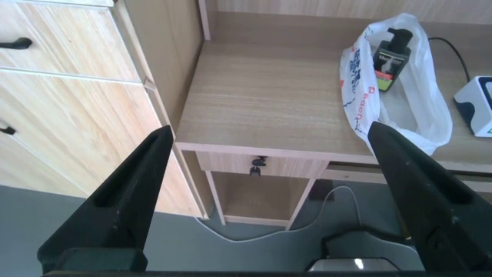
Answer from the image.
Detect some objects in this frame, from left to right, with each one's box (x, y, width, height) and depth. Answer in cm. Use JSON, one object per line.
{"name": "wooden drawer cabinet", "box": [0, 1, 143, 81], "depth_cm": 37.5}
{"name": "wooden drawer cabinet", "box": [197, 152, 130, 26], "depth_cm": 57.5}
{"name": "black cable", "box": [321, 225, 93, 34], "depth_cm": 108.6}
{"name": "white plastic bag", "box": [340, 13, 112, 142], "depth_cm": 50.7}
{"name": "black pump bottle", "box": [373, 28, 40, 64], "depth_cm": 50.8}

